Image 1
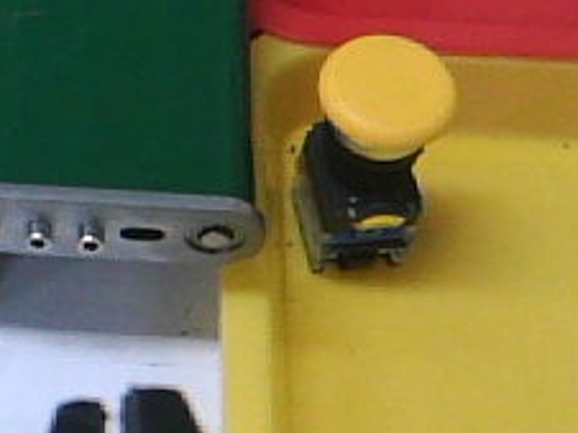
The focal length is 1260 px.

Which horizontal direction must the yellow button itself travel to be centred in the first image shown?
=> left
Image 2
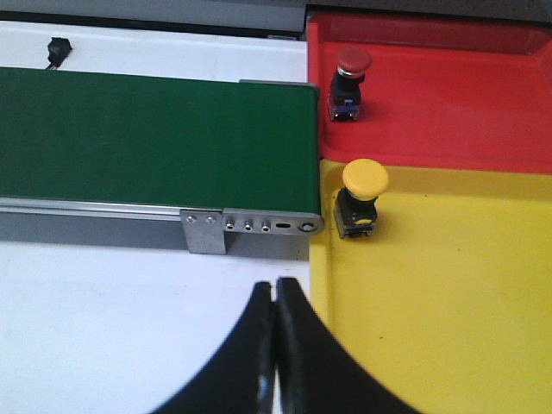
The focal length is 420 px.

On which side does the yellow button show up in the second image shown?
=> right
